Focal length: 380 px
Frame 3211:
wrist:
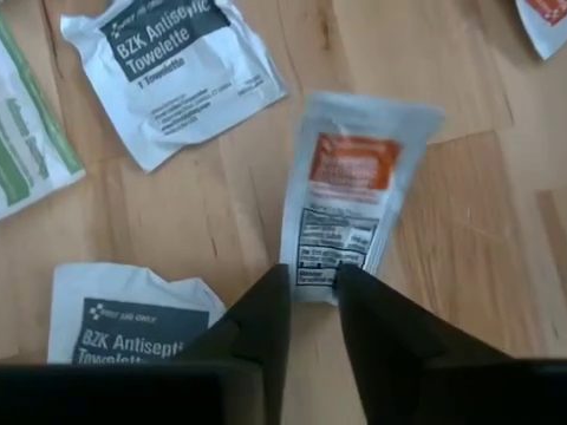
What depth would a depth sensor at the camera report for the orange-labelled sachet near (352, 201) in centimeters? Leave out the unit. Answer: 10.3
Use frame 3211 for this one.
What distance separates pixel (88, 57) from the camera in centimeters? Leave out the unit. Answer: 10.7
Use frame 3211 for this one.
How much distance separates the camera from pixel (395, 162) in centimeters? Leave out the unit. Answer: 10.1
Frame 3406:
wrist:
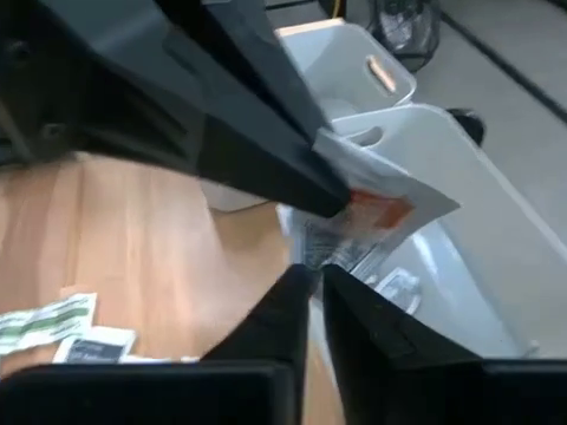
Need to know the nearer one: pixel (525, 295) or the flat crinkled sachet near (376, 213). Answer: flat crinkled sachet near (376, 213)
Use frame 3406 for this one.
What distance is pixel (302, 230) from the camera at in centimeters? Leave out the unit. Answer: 10.3
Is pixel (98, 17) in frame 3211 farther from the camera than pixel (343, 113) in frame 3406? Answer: No.
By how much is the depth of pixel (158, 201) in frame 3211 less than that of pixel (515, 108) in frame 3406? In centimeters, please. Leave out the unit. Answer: 163.8
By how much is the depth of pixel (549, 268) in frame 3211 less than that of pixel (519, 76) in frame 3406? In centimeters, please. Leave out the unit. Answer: 177.6
